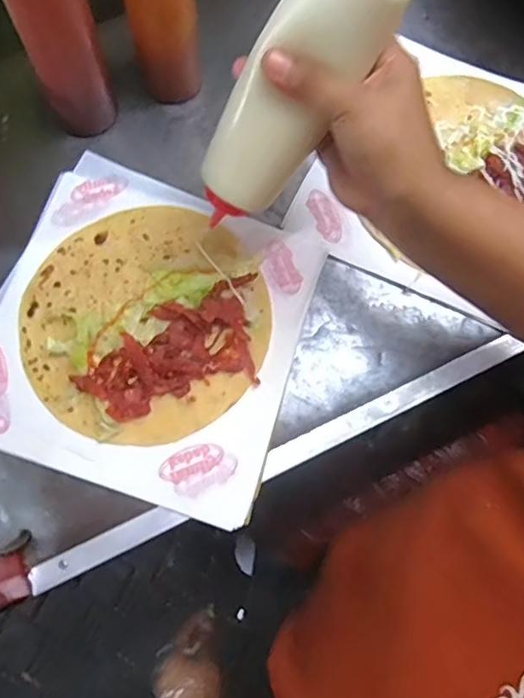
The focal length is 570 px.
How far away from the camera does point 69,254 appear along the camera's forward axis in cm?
49.8

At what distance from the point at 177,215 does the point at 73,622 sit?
4.142ft

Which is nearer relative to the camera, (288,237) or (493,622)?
(493,622)

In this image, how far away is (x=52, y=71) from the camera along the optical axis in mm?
458

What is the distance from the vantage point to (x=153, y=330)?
1.575ft

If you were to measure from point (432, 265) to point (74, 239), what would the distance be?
1.018 feet

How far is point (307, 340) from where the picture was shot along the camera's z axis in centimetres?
49.6

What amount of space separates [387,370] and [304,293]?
0.098 m

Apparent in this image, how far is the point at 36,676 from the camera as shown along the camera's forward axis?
1.377 m

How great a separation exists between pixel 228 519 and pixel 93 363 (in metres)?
0.167

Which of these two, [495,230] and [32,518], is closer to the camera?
[495,230]

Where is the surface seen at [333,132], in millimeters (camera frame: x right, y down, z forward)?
(45, -136, 352)

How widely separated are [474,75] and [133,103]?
34.2 centimetres

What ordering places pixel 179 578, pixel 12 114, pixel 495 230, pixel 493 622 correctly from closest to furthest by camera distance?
pixel 493 622 < pixel 495 230 < pixel 12 114 < pixel 179 578

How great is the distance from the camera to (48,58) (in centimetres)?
44.3

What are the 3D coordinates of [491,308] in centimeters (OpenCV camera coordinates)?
(15.7, -2.8, 39.4)

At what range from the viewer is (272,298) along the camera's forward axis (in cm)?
49.7

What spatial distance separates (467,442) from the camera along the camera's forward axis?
956mm

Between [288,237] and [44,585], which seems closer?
[44,585]

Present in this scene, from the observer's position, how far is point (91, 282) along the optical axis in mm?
492

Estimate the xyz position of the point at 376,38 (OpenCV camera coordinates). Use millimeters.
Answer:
(66, -179, 319)

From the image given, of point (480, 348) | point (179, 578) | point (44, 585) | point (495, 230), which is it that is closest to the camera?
point (495, 230)

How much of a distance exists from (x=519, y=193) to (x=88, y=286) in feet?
1.313
